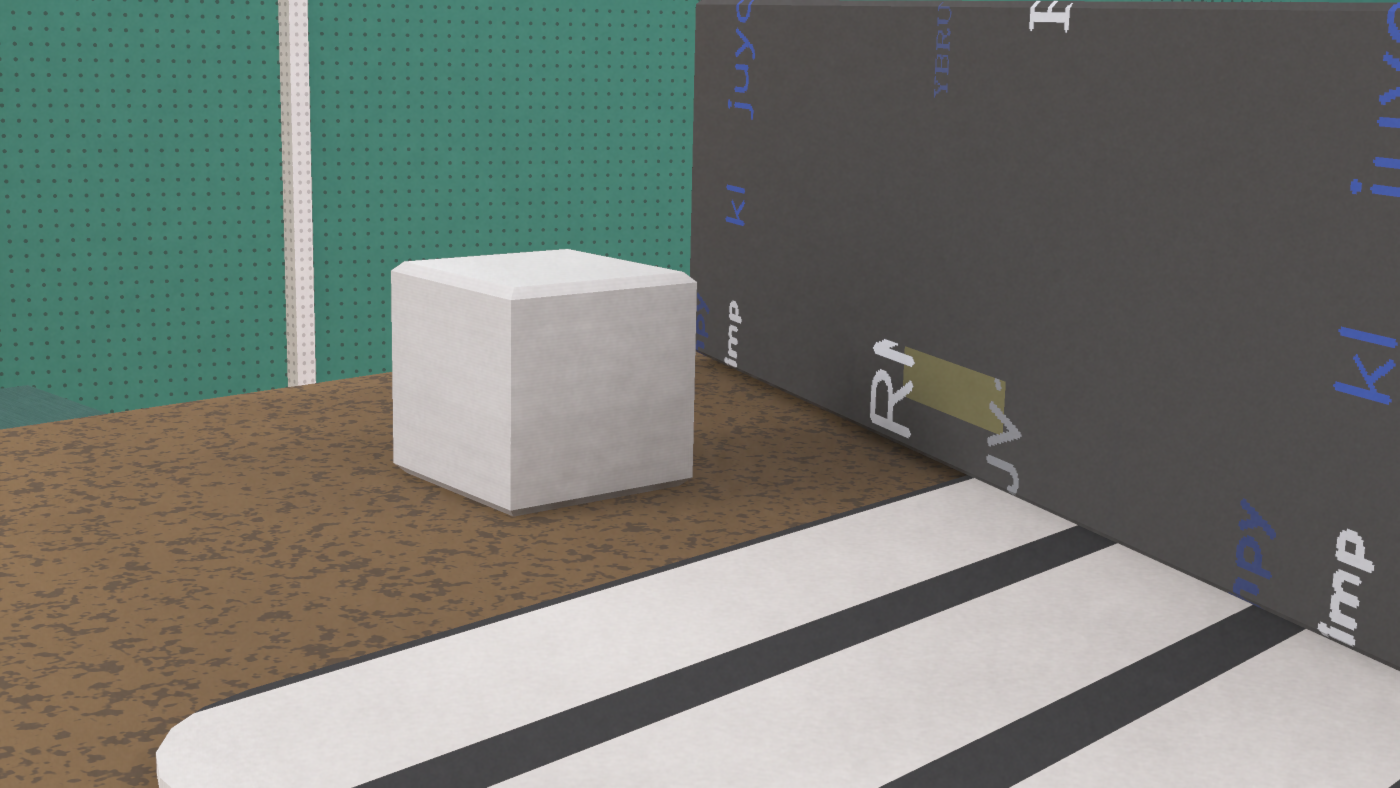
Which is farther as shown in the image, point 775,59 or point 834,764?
point 775,59

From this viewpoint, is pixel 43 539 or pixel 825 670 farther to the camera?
pixel 43 539

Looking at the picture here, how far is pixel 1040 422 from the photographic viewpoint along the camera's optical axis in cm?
22.0

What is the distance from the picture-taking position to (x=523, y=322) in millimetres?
214

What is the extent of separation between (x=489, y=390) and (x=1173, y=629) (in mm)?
86

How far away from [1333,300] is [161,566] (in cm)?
12.6

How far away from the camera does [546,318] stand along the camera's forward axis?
0.216 m

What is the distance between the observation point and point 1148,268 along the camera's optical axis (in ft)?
0.652

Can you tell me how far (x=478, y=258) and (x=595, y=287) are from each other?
0.025m

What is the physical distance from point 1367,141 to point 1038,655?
0.057 m

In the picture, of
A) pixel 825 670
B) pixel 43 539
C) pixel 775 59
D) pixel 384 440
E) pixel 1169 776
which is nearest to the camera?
pixel 1169 776

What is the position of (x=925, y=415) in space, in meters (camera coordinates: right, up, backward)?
(0.031, -0.003, -0.246)

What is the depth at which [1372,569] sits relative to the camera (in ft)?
0.558

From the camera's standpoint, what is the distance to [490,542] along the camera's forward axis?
0.686 ft

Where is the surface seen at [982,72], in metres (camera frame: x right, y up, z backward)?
(0.036, 0.041, -0.227)

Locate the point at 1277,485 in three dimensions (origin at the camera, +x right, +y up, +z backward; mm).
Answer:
(59, -9, -182)

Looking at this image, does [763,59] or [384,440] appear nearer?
[384,440]

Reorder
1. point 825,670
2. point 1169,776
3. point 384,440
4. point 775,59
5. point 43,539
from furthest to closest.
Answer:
point 775,59 → point 384,440 → point 43,539 → point 825,670 → point 1169,776

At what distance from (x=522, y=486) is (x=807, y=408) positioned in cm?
7.7

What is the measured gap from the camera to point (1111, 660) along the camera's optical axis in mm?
170

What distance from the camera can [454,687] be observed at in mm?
159

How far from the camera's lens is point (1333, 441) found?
17.4cm

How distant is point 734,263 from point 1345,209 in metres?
0.142
